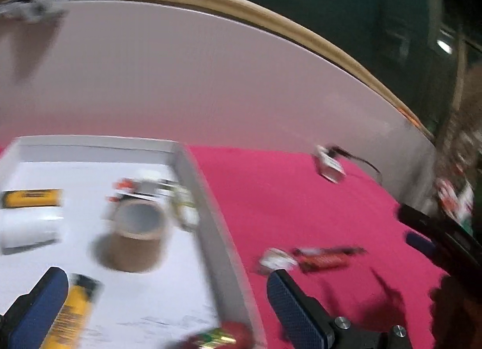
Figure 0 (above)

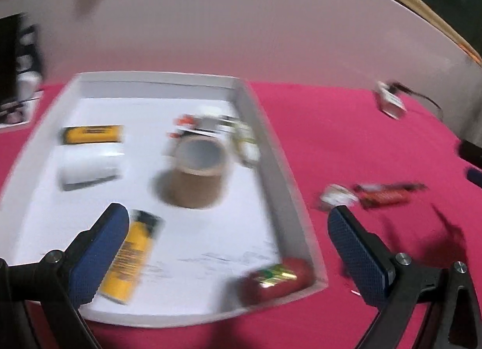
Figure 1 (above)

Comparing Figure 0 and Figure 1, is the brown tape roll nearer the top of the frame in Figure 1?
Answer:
yes
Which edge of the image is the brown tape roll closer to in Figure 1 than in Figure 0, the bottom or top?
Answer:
top
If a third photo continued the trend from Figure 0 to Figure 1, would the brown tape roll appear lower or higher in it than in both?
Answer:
higher
